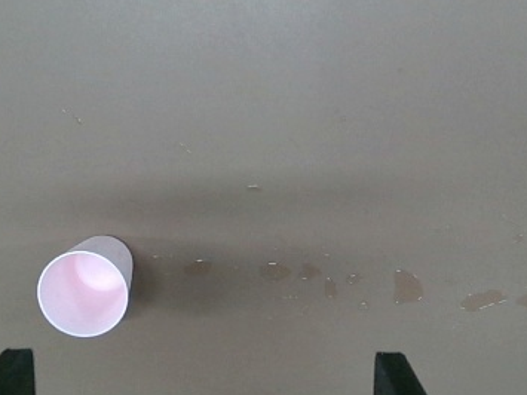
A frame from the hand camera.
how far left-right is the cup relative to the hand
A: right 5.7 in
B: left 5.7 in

B

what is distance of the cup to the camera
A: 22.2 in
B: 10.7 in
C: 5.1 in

A

